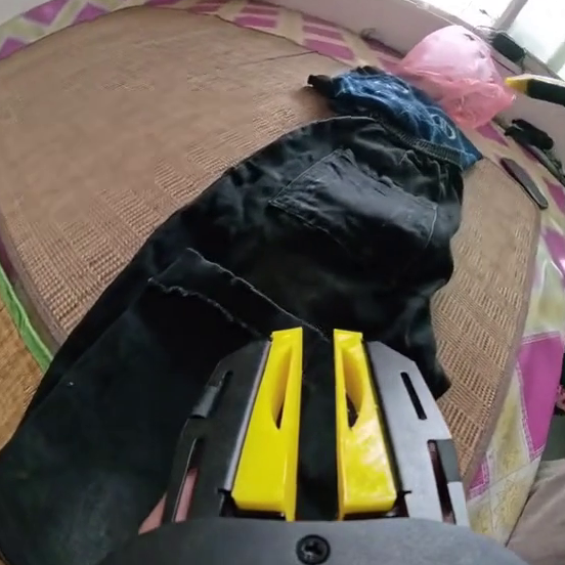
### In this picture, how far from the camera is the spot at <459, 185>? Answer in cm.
~39.7 centimetres

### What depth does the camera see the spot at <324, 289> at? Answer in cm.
~27.1 centimetres

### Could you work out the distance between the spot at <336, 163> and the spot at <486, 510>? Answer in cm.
~46.4 centimetres

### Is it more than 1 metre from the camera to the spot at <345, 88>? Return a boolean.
false

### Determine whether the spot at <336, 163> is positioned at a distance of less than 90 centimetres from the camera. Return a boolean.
true

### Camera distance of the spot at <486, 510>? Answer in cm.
~19.9 centimetres

